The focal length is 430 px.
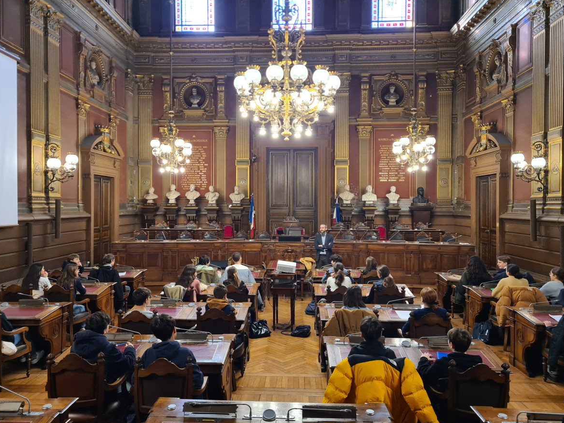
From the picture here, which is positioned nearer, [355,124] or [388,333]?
[388,333]

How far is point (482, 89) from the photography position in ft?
36.6

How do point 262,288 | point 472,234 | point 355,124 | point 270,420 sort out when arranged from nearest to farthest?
point 270,420
point 262,288
point 472,234
point 355,124

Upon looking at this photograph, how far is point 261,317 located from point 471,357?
5089 millimetres

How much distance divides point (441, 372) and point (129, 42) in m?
13.1

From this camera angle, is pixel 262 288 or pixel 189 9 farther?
pixel 189 9

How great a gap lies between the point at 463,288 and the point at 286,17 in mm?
5231

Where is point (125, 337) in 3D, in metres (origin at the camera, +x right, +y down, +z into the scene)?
(-1.43, 1.15, 3.89)

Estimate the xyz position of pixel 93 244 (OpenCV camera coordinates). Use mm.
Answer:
(-4685, 819, 10572)

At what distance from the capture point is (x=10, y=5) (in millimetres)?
7589

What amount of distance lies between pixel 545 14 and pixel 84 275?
973 cm

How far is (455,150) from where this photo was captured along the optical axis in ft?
43.0

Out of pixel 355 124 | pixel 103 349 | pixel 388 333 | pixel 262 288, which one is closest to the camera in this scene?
pixel 103 349

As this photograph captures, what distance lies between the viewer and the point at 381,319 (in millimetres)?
4682

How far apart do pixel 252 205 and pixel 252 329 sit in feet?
22.7

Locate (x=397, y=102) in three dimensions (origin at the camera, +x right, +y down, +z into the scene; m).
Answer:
(3.69, -3.50, 13.60)

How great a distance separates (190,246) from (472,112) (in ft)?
27.8

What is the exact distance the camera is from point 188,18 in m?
13.7

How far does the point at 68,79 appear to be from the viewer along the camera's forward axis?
964 centimetres

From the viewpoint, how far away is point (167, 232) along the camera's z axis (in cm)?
1238

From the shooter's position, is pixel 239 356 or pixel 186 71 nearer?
pixel 239 356

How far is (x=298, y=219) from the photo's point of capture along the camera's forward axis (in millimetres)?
13859

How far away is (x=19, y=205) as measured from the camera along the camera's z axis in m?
7.71
